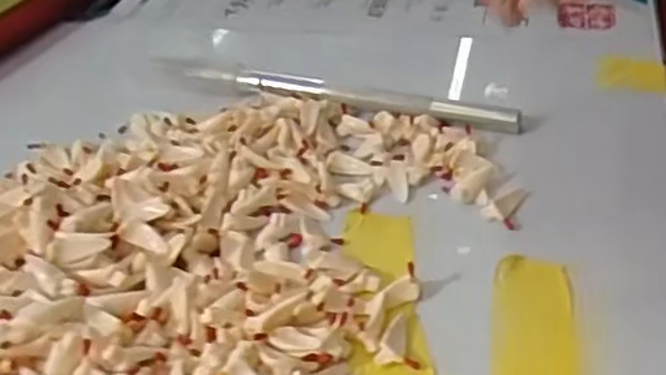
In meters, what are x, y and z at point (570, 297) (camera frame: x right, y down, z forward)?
(0.061, 0.028, 0.192)

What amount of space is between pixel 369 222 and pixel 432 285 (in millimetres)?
31

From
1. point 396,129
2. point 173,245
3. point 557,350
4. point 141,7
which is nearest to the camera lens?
point 557,350

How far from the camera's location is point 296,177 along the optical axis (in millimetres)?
233

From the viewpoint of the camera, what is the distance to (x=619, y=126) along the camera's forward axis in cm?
24.4

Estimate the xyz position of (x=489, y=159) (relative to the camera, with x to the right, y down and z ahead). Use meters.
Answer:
(0.049, -0.009, 0.236)

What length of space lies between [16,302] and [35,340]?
1.7 cm

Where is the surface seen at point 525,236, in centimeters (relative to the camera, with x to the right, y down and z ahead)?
(5.4, 1.4, 21.1)

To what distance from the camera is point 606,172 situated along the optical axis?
0.736ft

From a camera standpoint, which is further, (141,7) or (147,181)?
(141,7)

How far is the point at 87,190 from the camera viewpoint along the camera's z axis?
0.226 metres

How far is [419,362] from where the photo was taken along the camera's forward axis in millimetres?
180

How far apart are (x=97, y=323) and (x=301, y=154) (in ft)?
0.269

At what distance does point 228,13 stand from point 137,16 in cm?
4.1

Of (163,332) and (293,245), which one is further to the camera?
(293,245)

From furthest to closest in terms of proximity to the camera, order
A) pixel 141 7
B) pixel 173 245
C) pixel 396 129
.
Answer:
pixel 141 7, pixel 396 129, pixel 173 245

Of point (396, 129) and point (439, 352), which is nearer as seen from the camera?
point (439, 352)

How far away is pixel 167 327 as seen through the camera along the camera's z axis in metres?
0.193

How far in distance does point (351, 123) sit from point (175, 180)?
6.1cm

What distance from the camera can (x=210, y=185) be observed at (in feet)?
0.753

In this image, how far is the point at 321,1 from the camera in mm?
343

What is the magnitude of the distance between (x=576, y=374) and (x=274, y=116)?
12.7cm

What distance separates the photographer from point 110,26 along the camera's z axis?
348 millimetres
